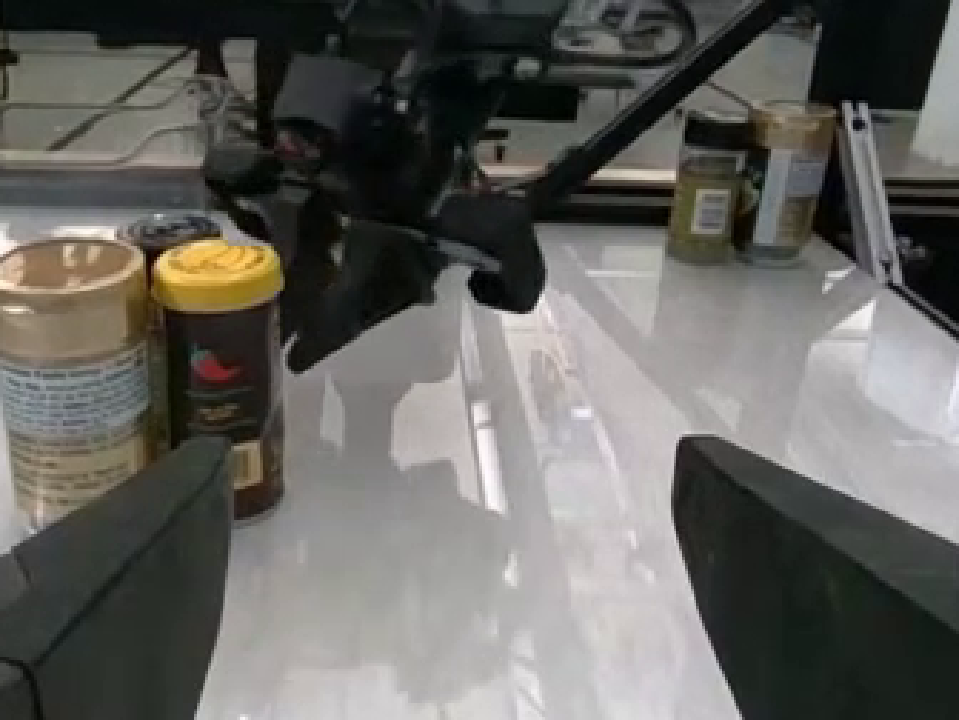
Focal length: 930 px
Query: If you cut the photo in half but wanted to keep the yellow-lidded dark spice jar at column 215, row 275, which half would you keep, left or right?
A: right
B: left
Result: B
Query: If something is placed just left of the yellow-lidded dark spice jar at column 215, row 275 in the picture, is it on the side of the yellow-lidded dark spice jar at column 215, row 275 that faces the tan-lidded jar at column 64, row 287?
A: yes
B: no
Result: A
